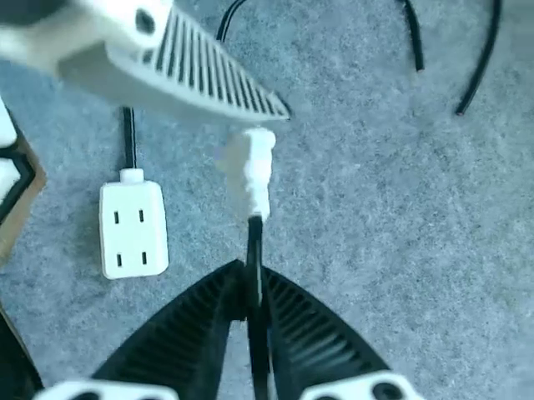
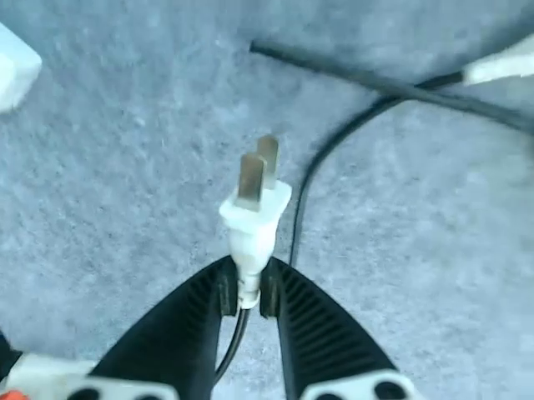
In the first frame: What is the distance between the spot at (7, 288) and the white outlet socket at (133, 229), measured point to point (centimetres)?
around 7.5 centimeters

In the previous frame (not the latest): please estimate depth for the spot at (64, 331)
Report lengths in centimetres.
around 19.9 centimeters

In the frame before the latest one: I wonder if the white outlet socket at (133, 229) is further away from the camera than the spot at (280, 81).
nope

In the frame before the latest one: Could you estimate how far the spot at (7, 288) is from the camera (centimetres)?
around 19.4 centimeters

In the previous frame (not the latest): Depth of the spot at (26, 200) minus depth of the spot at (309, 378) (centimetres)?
around 11.2 centimeters

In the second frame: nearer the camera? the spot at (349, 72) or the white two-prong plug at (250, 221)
the white two-prong plug at (250, 221)

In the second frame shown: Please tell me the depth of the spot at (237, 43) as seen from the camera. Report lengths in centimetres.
around 14.8 centimeters

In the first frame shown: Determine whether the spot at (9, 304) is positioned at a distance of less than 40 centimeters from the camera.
yep

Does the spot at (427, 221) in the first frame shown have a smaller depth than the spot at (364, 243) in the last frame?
nope

